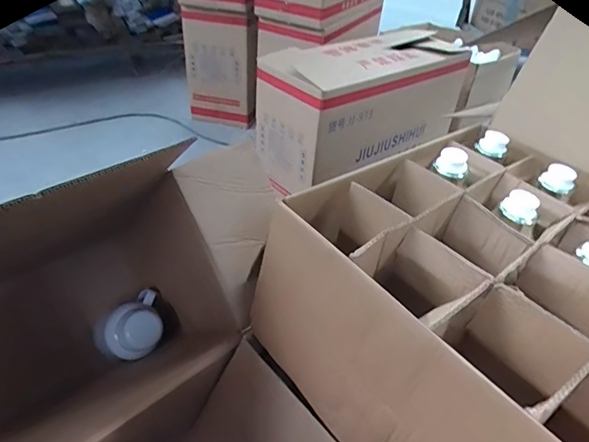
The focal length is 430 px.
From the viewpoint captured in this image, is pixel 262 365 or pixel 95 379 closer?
pixel 262 365

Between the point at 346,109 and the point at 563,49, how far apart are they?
2.174 ft

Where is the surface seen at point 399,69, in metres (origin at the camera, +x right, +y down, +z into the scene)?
(0.350, -0.504, 1.440)

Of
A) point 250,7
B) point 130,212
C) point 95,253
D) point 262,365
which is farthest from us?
point 250,7

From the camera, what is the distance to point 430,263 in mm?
532

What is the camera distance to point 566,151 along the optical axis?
2.311 ft

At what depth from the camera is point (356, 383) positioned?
504mm

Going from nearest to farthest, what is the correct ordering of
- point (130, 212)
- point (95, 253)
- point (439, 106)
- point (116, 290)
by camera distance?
point (130, 212) < point (95, 253) < point (116, 290) < point (439, 106)

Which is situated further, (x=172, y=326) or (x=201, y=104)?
(x=201, y=104)

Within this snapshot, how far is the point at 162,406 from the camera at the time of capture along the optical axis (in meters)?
0.620

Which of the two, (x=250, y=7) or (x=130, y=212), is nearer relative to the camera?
(x=130, y=212)

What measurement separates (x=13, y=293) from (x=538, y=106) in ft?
3.747

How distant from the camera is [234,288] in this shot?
718mm

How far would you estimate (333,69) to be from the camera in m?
1.427

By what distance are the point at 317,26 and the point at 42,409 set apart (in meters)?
1.700

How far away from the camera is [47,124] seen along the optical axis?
2.077m

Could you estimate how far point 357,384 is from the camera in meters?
0.502

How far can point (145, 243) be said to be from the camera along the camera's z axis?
3.329 feet

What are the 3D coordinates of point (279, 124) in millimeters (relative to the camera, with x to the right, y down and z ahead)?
(-54, -337, 1503)

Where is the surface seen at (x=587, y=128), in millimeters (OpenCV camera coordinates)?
(469, -148, 691)

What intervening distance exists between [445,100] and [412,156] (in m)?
1.127

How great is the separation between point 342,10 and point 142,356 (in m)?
1.795

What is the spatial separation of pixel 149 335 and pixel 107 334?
0.317 feet
